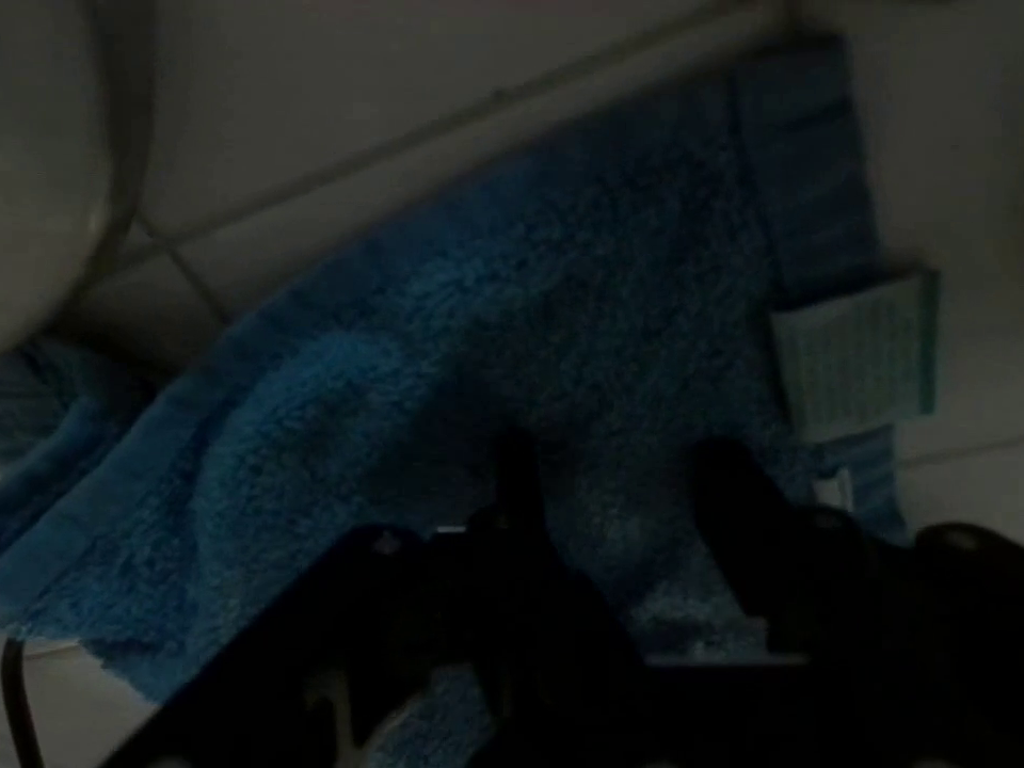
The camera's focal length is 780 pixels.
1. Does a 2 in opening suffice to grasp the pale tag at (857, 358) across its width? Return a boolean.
True
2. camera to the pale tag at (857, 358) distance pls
5.6 in
